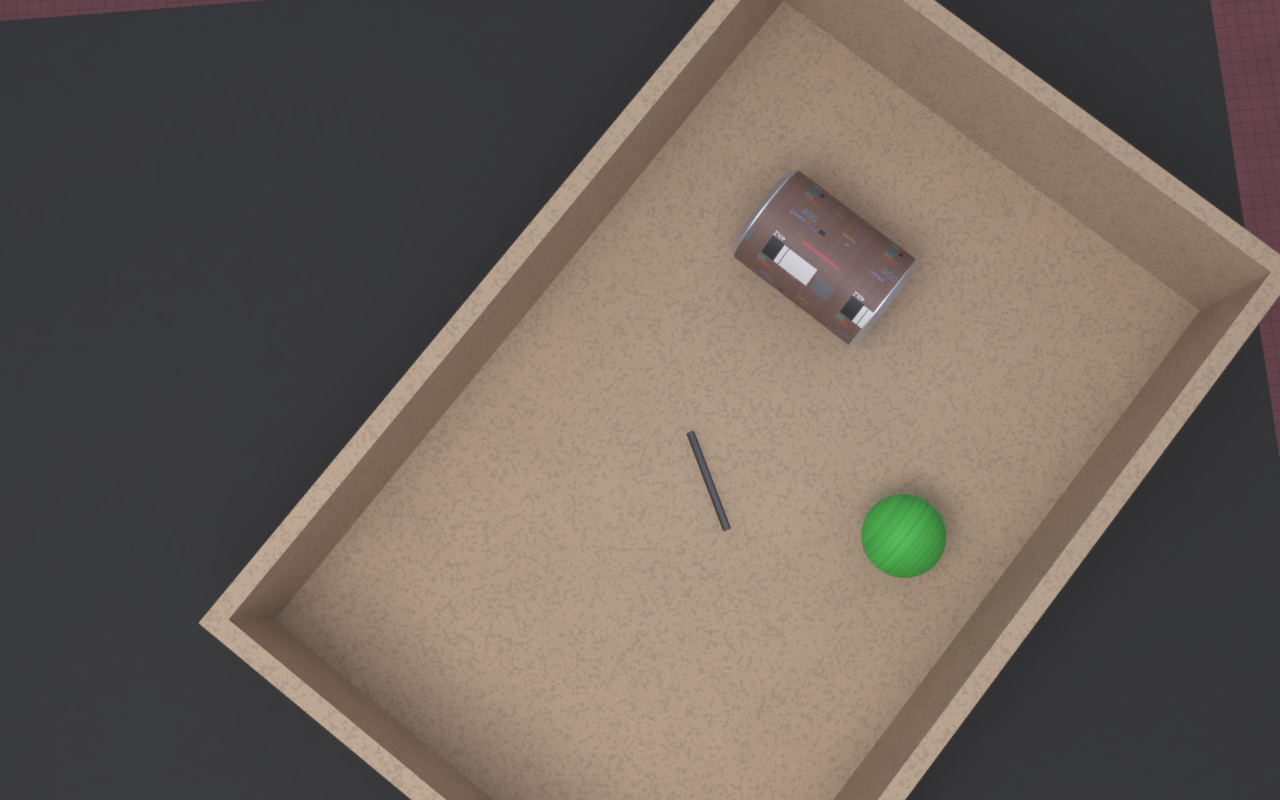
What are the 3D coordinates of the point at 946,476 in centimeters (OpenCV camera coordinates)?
(21.4, 5.4, 102.0)

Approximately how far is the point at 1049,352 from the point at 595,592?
0.363 metres

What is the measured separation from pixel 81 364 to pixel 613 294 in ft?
1.247

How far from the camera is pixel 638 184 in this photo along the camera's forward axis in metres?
1.050

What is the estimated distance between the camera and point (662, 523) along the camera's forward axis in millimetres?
1014

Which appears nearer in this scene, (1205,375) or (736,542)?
(1205,375)

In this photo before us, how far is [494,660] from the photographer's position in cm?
99.9

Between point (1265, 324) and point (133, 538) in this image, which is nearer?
point (133, 538)

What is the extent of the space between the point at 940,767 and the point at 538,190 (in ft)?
1.615

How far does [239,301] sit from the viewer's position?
1.039 metres

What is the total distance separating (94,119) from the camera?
3.474 feet

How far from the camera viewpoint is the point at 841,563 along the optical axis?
101.0 cm

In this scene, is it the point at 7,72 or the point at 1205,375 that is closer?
the point at 1205,375

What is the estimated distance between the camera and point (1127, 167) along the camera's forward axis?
93.4cm

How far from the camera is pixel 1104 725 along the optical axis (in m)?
0.998

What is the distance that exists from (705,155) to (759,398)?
0.182 m

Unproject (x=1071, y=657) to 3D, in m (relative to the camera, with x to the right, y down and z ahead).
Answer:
(0.297, 0.177, 1.005)

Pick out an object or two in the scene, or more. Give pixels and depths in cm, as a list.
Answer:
- can (823, 257): 96.8 cm
